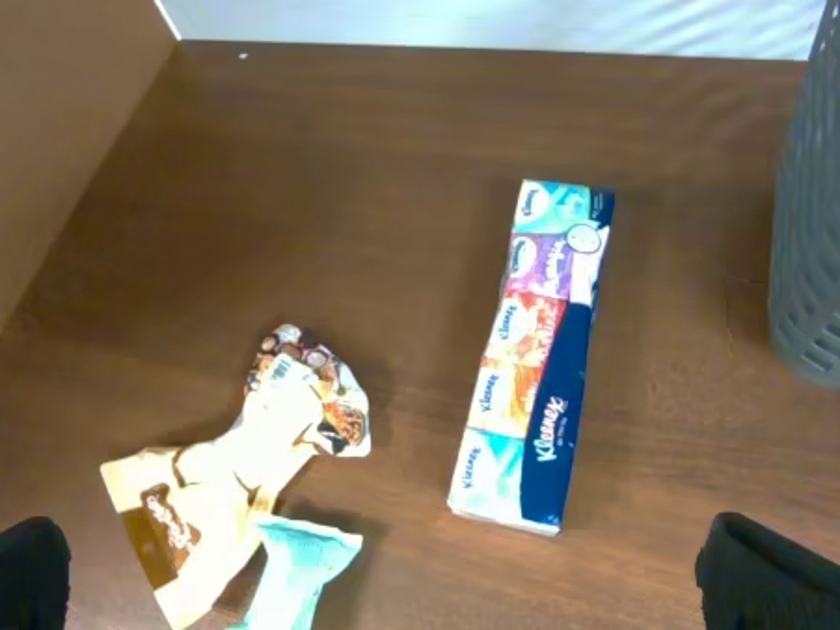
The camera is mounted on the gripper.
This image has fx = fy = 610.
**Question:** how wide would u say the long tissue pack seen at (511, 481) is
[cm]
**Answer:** roughly 7.0 cm

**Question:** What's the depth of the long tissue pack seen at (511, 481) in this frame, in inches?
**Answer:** Somewhere near 15.5 in.

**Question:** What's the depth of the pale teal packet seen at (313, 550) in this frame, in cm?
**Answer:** It's 42.9 cm away.

